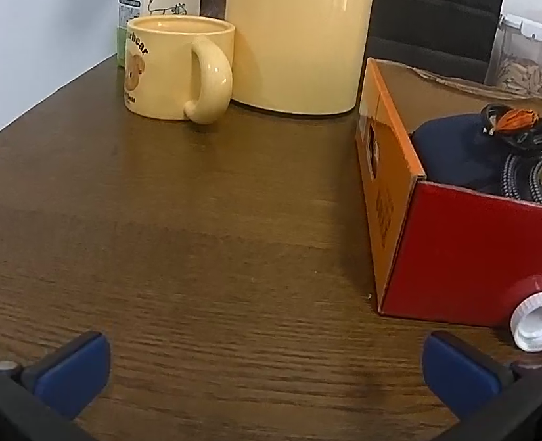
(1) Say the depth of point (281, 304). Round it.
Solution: Roughly 9 in
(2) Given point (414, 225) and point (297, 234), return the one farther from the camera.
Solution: Point (297, 234)
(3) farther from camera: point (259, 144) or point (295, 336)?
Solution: Point (259, 144)
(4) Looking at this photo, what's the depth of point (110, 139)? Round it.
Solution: Roughly 14 in
